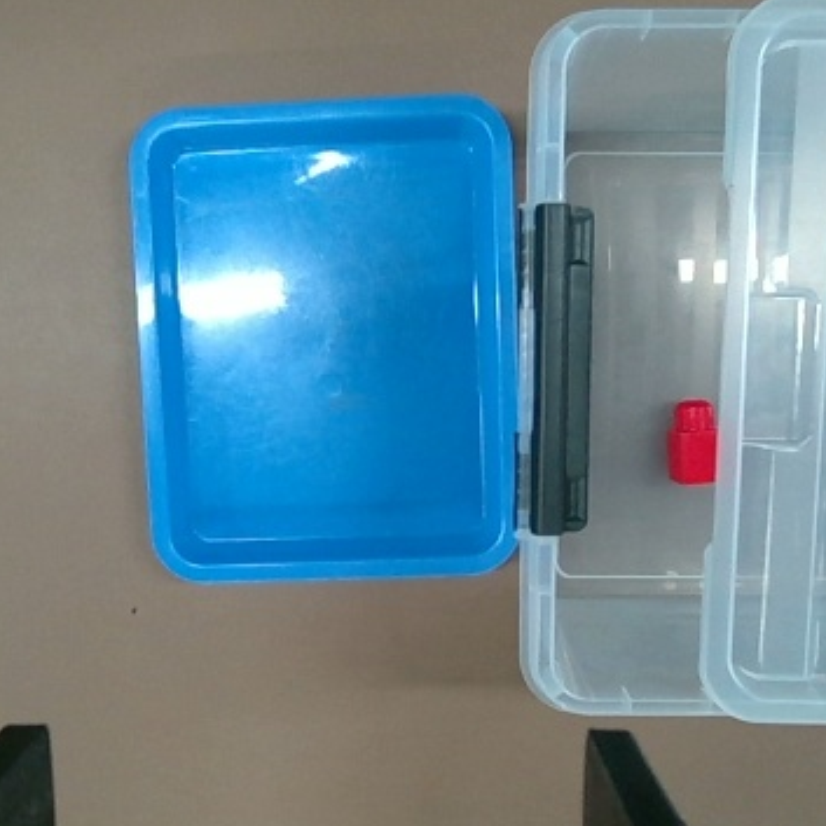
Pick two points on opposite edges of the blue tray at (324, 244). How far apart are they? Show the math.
Physical size: about 32.8 cm
Edges: (318, 104), (339, 576)
Size in the image = sqrt((339 - 318)^2 + (576 - 104)^2) = 472 px
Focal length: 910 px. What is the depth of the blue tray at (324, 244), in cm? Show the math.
Depth = focal length * physical size / size in the image = 910 * 32.8 / 472 = 63.2 cm
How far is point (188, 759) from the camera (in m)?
0.686
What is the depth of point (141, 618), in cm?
67.7
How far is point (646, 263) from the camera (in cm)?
64.7
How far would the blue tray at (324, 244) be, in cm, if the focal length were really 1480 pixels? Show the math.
Depth = focal length * physical size / size in the image = 1480 * 32.8 / 472 = 102.8 cm
